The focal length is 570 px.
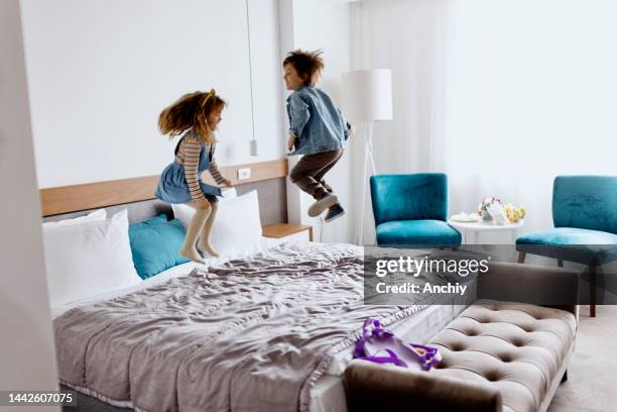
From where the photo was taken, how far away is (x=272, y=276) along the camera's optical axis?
312cm

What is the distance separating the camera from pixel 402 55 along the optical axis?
5.20m

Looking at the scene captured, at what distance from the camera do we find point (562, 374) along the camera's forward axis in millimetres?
2645

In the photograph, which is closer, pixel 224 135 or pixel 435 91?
pixel 224 135

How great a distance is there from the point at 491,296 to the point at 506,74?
239 cm

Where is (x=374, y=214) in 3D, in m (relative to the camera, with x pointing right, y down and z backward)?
(0.56, 0.07, -4.82)

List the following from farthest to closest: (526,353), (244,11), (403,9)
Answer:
(403,9) → (244,11) → (526,353)

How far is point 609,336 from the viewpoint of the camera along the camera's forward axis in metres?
3.56

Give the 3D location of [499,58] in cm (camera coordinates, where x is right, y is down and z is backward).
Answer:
(162, -125, -480)

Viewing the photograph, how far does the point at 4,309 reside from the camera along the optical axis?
0.68 meters

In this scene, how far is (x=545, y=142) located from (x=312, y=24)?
2.20 m

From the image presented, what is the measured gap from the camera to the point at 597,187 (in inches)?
167

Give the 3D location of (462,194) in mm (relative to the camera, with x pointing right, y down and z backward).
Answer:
(1389, -105, -5121)

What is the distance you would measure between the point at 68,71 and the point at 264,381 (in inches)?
87.0

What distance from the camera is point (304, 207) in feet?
16.0

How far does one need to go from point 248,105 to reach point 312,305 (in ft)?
7.43

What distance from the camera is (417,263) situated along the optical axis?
3225 millimetres

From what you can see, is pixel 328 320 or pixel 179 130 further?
pixel 328 320

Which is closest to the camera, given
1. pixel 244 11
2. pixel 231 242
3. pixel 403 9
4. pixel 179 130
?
pixel 179 130

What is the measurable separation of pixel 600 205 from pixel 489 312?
1914 mm

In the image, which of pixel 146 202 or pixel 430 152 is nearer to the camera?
pixel 146 202

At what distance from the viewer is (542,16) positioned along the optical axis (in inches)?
179

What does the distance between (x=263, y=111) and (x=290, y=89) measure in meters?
2.92
